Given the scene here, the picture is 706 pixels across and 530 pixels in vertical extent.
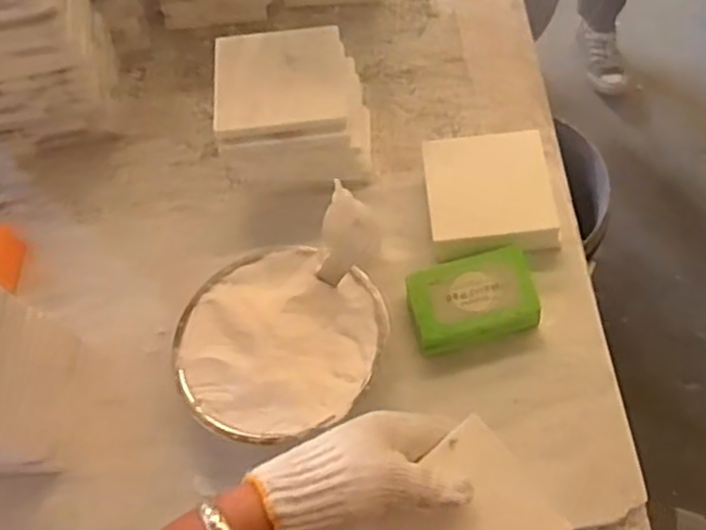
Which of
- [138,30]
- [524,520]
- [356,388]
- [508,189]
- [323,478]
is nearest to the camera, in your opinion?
[323,478]

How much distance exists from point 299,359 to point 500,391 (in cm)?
14.8

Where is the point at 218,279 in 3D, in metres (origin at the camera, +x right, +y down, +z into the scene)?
(-0.098, 0.012, 0.566)

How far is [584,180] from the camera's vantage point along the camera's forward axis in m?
1.142

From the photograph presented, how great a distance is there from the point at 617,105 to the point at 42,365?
1.587 metres

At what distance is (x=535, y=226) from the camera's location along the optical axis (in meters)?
0.562

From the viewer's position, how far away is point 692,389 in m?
1.444

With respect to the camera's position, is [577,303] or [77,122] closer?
[577,303]

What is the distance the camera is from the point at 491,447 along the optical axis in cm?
47.3

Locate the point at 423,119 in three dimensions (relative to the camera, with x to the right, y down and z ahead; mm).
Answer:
(68, -136, 680)

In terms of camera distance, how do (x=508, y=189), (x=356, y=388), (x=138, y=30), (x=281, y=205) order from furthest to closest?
(x=138, y=30), (x=281, y=205), (x=508, y=189), (x=356, y=388)

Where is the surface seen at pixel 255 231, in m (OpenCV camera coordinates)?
(-0.080, -0.028, 0.640)

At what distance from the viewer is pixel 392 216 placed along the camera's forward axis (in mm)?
614

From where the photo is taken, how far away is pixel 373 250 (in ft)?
1.951

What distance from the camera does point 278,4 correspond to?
30.52 inches

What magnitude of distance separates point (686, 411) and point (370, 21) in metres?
1.124

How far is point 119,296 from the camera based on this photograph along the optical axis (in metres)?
0.623

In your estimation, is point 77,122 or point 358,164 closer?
point 358,164

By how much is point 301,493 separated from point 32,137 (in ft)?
1.512

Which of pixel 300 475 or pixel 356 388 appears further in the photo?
pixel 356 388

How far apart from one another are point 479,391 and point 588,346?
0.303ft

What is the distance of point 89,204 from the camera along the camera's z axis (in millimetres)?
688

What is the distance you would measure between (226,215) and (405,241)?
0.521 ft
